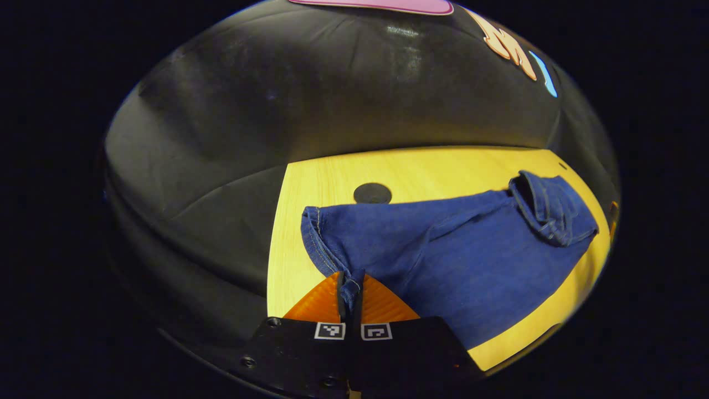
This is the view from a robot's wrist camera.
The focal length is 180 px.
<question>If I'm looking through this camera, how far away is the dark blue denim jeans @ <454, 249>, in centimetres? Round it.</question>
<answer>17</answer>
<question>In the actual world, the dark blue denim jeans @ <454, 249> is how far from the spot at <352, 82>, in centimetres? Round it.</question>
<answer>29</answer>
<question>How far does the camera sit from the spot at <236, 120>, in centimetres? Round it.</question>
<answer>22</answer>
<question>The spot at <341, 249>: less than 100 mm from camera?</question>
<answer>No.</answer>
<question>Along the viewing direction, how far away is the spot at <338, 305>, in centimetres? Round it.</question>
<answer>9</answer>
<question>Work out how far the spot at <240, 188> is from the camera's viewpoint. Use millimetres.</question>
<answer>331</answer>
